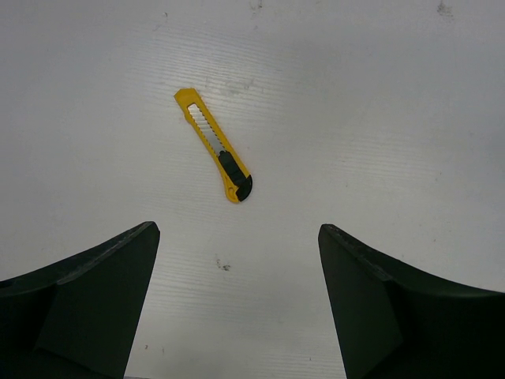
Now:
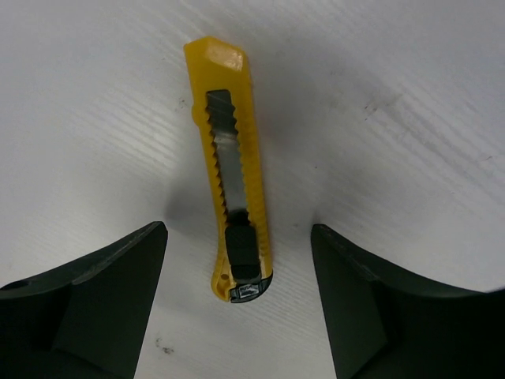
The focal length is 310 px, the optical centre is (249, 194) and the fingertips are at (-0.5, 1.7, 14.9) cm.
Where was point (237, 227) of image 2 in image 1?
[222, 155]
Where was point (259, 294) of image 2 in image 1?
[250, 189]
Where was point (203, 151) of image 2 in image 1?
[195, 132]
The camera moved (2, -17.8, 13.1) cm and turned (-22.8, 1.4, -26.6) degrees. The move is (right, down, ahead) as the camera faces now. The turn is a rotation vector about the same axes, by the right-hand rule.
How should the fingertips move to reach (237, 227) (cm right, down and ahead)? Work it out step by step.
Match in image 1: (222, 155)
Lens distortion: small
Without the rotation = (222, 155) rotated by (22.8, -1.4, 26.6) degrees = (265, 8)
Disparity in y = 8 - 227 = -219 px
Pixels from centre = 8 - 194 = -186 px
Depth = (focal length * move down - pixels from centre * move ahead) / disparity = (310 * (-17.8) - (-186) * 13.1) / (-219) = (-5518 - (-2436.6)) / (-219) = -3081.4 / (-219) = 14.1 cm
Right of the camera = (x - centre x) * depth / focal length = (237 - 249) * 14.1 / 310 = -0.5 cm
Down from the camera = (y - centre y) * depth / focal length = (227 - 194) * 14.1 / 310 = 1.5 cm
Offset = (right, down, depth) - fingertips = (-0.5, 1.5, 14.1) - (-0.5, 1.7, 14.9) = (0.0, -0.2, -0.8) cm
Between the fingers? yes
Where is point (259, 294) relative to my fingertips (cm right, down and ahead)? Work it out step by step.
Match in image 1: (250, 189)
Lens distortion: small
Without the rotation = (250, 189) rotated by (22.8, -1.4, 26.6) degrees = (275, 62)
Disparity in y = 62 - 294 = -232 px
Pixels from centre = 62 - 194 = -132 px
Depth = (focal length * move down - pixels from centre * move ahead) / disparity = (310 * (-17.8) - (-132) * 13.1) / (-232) = (-5518 - (-1729.2)) / (-232) = -3788.8 / (-232) = 16.3 cm
Right of the camera = (x - centre x) * depth / focal length = (259 - 249) * 16.3 / 310 = 0.5 cm
Down from the camera = (y - centre y) * depth / focal length = (294 - 194) * 16.3 / 310 = 5.3 cm
Offset = (right, down, depth) - fingertips = (0.5, 5.3, 16.3) - (-0.5, 1.7, 14.9) = (1.0, 3.6, 1.4) cm
Between the fingers? no
